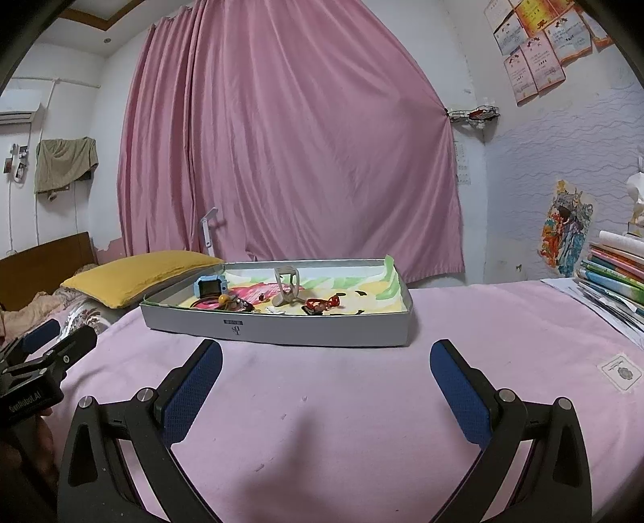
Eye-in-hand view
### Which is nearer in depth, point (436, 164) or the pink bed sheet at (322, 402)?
pink bed sheet at (322, 402)

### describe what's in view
A bedroom with a shallow grey box of small items on a pink-covered bed, a yellow pillow, a stack of books and papers, and a big pink curtain behind, with black gripper jaws in the foreground.

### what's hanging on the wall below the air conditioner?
An olive-green cloth is hanging on the wall below and to the right of the AC.

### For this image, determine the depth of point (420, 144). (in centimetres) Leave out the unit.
118.2

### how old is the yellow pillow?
can't tell from the photo

